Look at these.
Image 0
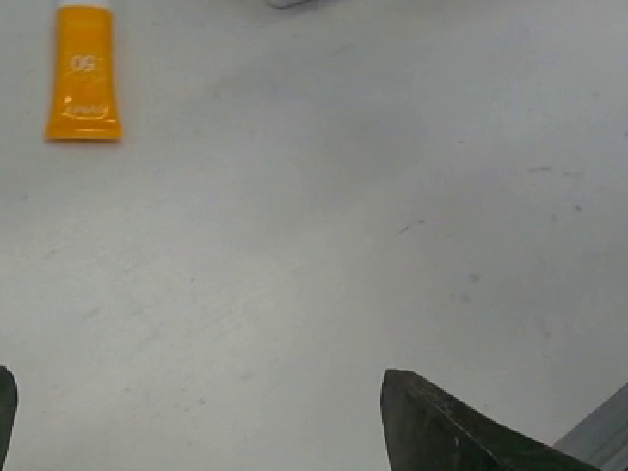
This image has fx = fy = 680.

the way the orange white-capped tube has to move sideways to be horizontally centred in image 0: right.
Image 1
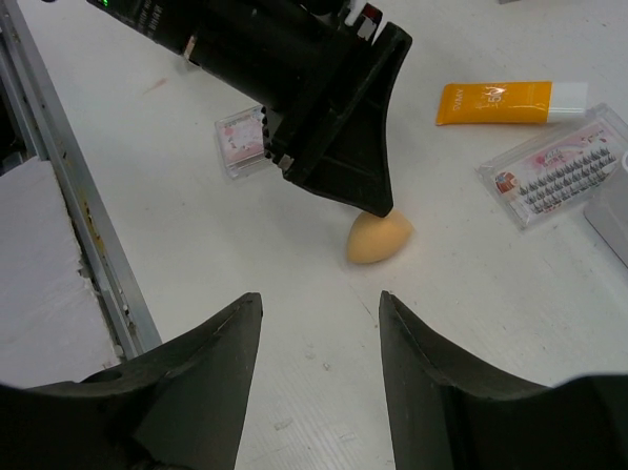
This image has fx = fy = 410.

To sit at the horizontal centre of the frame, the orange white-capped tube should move left.
